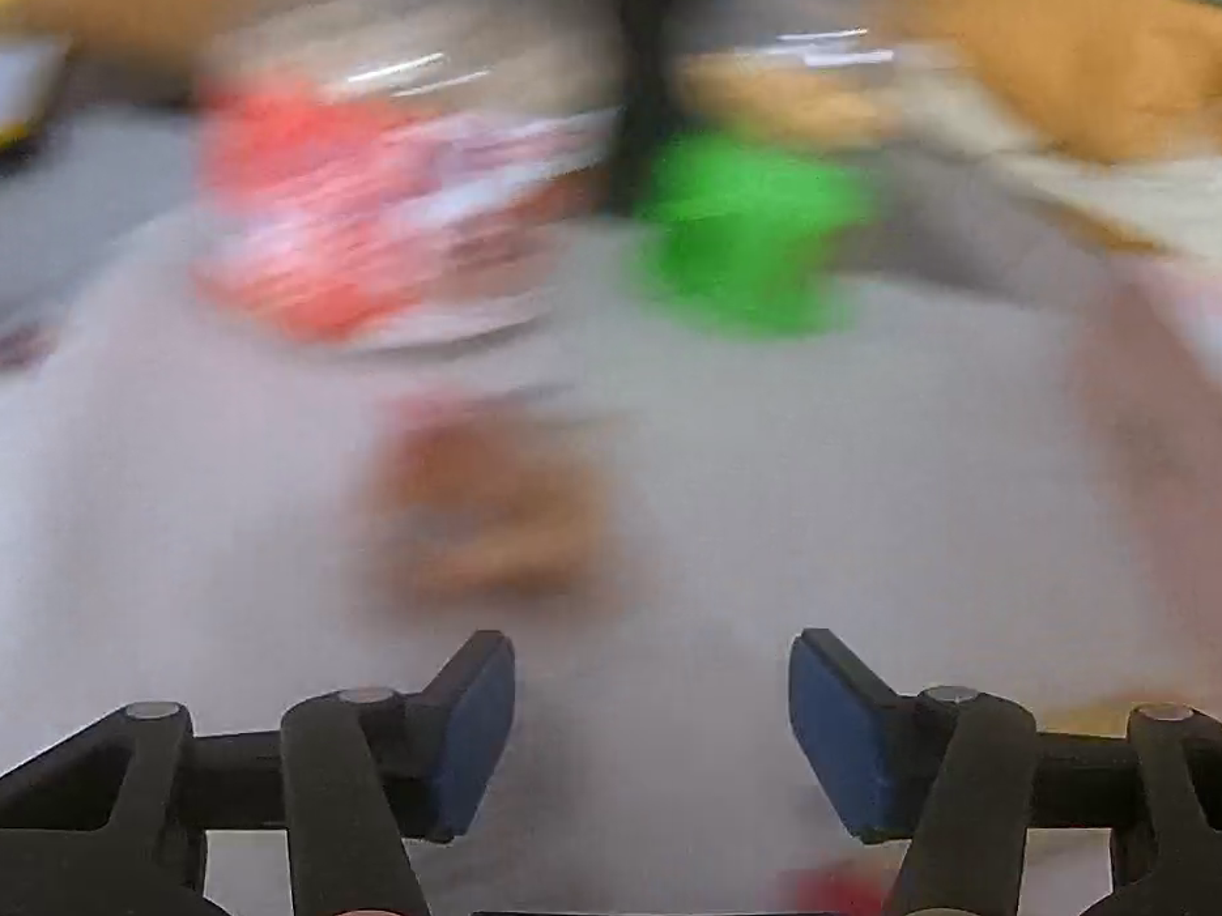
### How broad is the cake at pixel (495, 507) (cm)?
5.7 centimetres

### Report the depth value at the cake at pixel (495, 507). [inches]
8.7 inches

